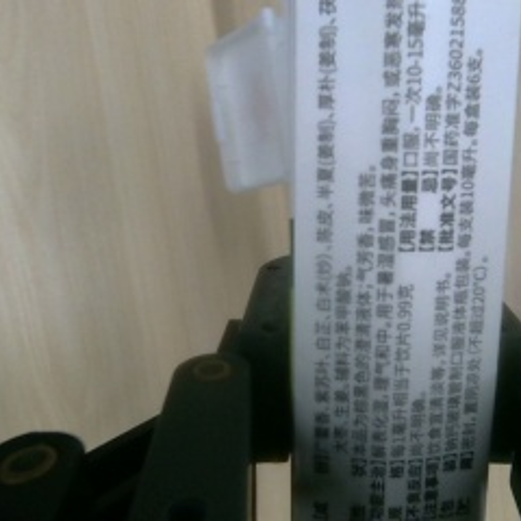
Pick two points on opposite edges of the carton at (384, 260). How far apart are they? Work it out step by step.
Physical span ≈ 3.1 cm
Edge pixels: (294, 260), (504, 260)
Apparent span = 504 − 294 = 210 px
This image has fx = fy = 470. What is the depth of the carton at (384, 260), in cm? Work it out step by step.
Depth = focal length × physical span / apparent span = 470 × 3.1 / 210 = 6.9 cm
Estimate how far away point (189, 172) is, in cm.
28.0
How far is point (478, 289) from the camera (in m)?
0.069
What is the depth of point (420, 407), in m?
0.071
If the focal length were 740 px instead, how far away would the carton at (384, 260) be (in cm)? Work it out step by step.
Depth = focal length × physical span / apparent span = 740 × 3.1 / 210 = 10.9 cm
